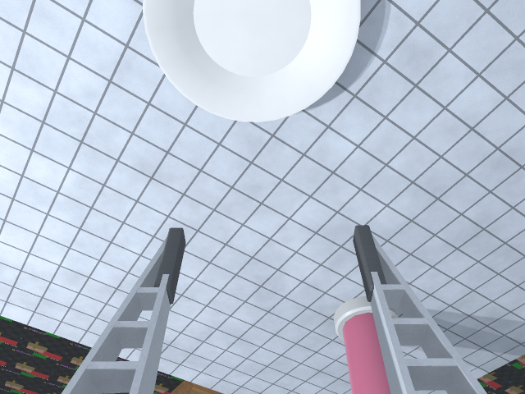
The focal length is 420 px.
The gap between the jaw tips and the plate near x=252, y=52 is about 25.5 cm.
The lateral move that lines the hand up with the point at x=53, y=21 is 18.3 cm to the left.
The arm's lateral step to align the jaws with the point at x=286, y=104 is 1.9 cm to the right.
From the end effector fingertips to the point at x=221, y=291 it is 43.6 cm.
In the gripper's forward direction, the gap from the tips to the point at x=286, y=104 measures 24.1 cm.
